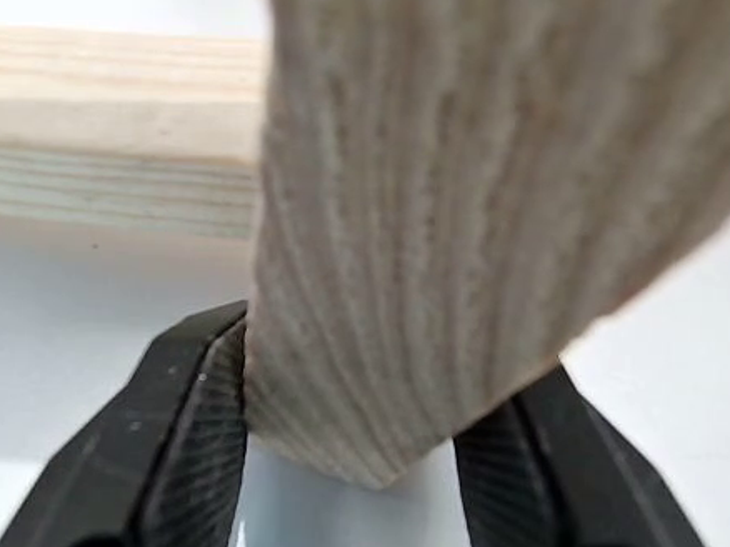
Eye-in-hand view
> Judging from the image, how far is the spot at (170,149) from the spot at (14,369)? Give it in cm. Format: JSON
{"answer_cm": 5.7}
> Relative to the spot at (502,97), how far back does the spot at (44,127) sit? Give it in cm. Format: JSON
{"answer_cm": 4.4}
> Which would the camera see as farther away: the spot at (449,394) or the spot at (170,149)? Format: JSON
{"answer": "spot at (170,149)"}
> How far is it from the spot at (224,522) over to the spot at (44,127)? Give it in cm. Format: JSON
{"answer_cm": 7.2}
